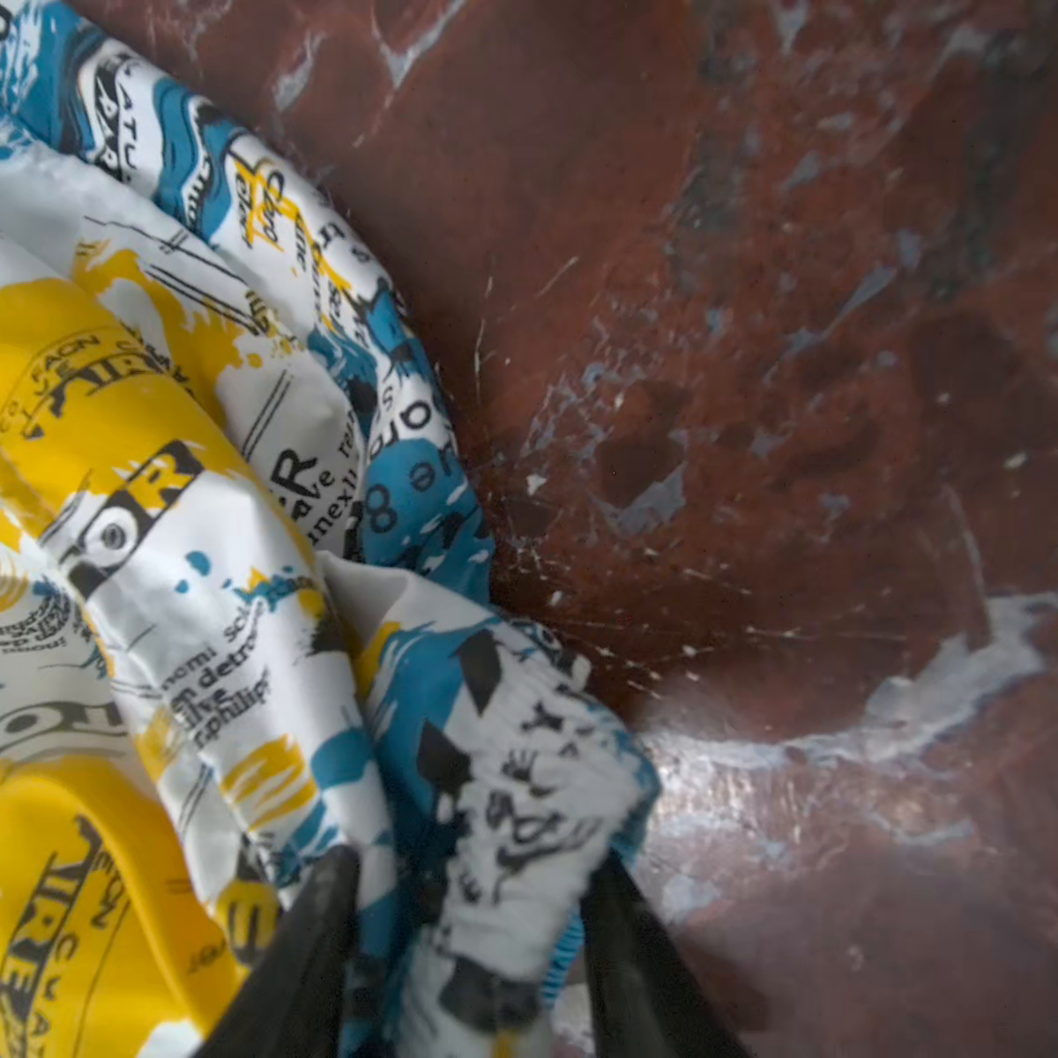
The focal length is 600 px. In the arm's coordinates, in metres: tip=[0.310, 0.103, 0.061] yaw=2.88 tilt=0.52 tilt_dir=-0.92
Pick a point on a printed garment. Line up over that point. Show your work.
Printed garment: at (45, 416)
Where the gripper would land: (456, 871)
Gap right in the picture ≈ -0.094 m
Gap up in the picture ≈ 0.067 m
Picture right, in the arm's axes = (cos(yaw), sin(yaw)) = (cos(2.88), sin(2.88)) = (-0.966, 0.259)
Picture up, in the arm's axes = (-sin(yaw), cos(yaw)) = (-0.259, -0.966)
Move = gap right × picture right + gap up × picture up = -0.094 × (-0.966, 0.259) + 0.067 × (-0.259, -0.966) = (0.073, -0.089) m
Goal = tip + move = (0.310, 0.103) + (0.073, -0.089) = (0.383, 0.014) m
Length of the move = √(0.073² + (-0.089)²) = 0.115 m
Lined up before moving (within 0.02 m)? 0.115 ≥ 0.02, so no
